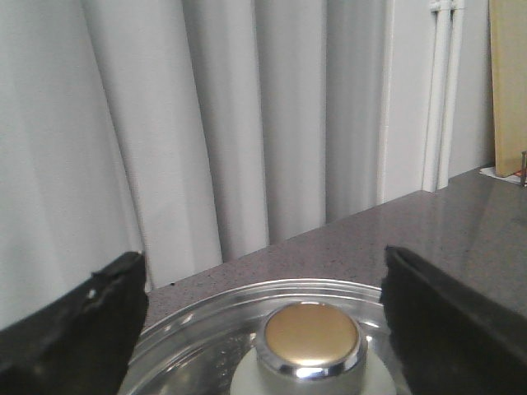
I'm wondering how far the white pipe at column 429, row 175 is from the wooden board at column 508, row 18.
Estimated: 13.8in.
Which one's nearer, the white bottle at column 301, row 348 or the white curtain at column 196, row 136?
The white bottle is nearer the lens.
